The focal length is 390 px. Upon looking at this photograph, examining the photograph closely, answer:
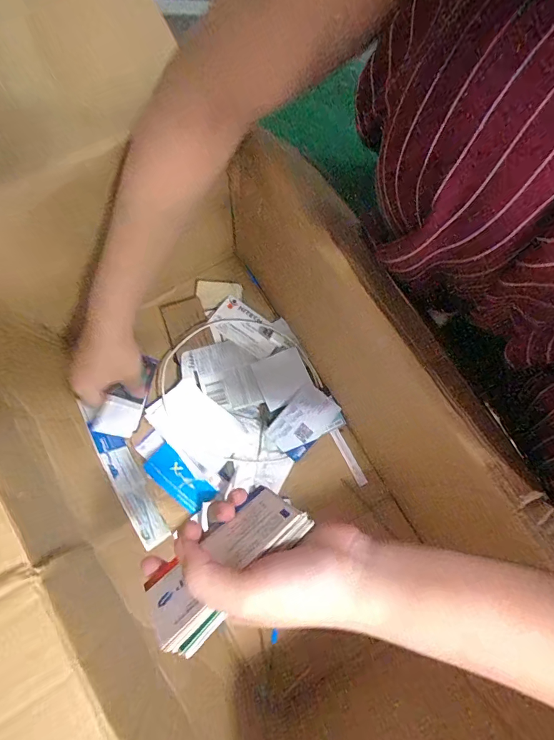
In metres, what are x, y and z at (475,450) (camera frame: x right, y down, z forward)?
(0.140, 0.057, 0.271)

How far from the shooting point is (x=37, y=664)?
225 mm

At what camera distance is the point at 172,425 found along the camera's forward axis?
47.3 cm

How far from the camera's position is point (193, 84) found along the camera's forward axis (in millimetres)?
261

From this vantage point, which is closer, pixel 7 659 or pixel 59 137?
pixel 7 659

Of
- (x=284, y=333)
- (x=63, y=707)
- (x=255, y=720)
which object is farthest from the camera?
(x=284, y=333)

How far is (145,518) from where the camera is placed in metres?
0.438

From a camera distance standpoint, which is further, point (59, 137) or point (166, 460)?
point (166, 460)

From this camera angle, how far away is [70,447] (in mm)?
401

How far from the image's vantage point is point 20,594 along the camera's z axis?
9.14 inches

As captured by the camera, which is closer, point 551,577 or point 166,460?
point 551,577

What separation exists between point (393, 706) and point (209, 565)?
281 millimetres

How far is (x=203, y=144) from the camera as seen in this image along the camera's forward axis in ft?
0.923

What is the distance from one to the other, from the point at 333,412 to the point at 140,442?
0.791ft

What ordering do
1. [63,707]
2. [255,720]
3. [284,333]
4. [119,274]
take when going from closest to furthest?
[63,707] → [119,274] → [255,720] → [284,333]

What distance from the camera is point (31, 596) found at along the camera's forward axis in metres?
0.233

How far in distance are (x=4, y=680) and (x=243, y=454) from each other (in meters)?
0.278

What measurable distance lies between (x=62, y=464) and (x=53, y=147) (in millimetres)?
281

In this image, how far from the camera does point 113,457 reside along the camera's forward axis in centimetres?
44.7

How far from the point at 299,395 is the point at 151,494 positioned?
0.707 ft

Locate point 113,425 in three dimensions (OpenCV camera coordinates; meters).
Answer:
(-0.175, 0.061, 0.418)

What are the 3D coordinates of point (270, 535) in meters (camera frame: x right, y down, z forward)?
(-0.003, 0.088, 0.206)
